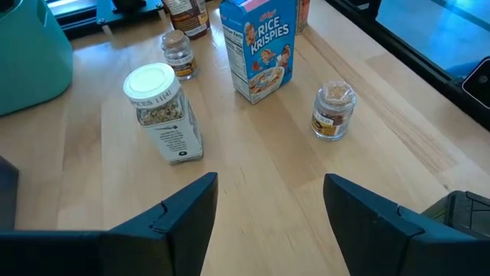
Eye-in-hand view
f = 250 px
left or right from the fingertips to the white-capped spice jar at (154, 91) = Left.
the small spice jar at (335, 100) vertical offset from gripper line, tool frame = Up 0.4 inches.
fingertip plane to the white-capped spice jar at (154, 91) = 4.1 inches.
tool tip to the box at (257, 20) = 7.6 inches.
the small spice jar at (335, 100) approach depth from the jaw tips = 5.8 inches.
